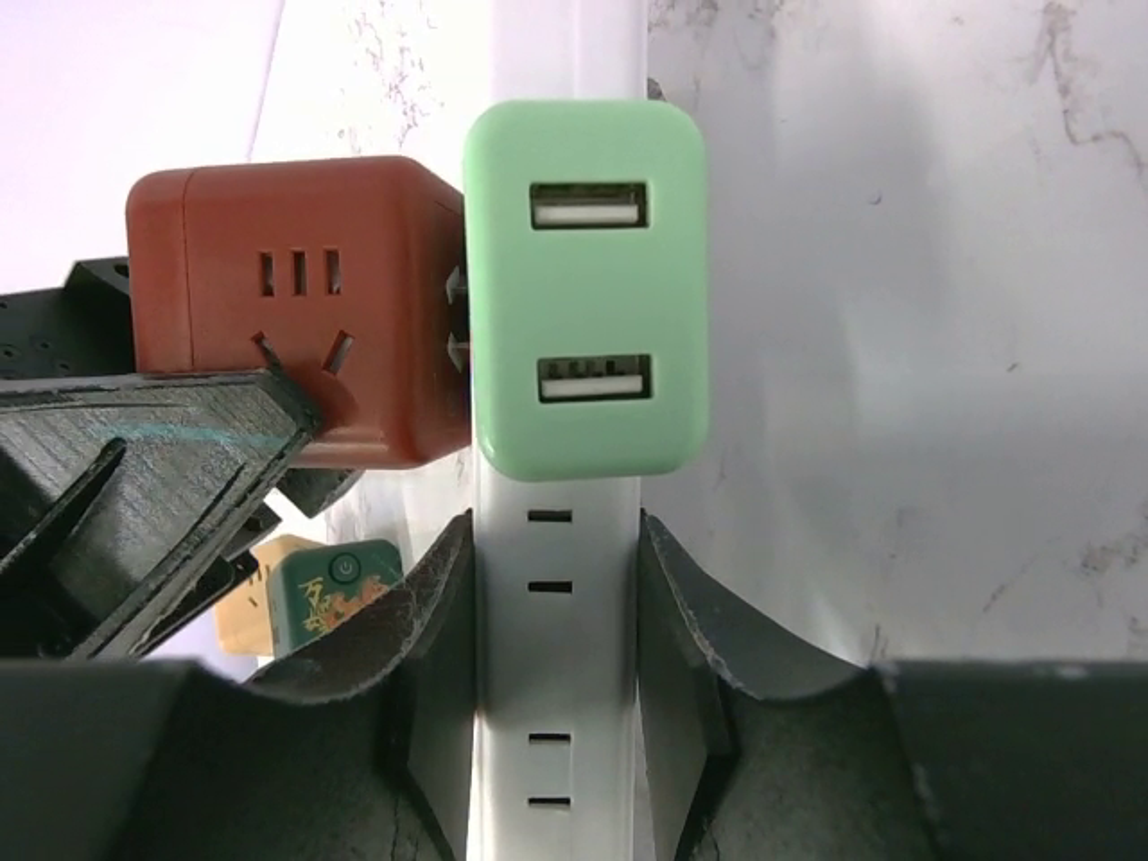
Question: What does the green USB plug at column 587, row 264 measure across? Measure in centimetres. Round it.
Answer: 3

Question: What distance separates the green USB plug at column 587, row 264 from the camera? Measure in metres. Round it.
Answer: 0.10

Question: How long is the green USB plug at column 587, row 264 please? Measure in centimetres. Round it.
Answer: 5

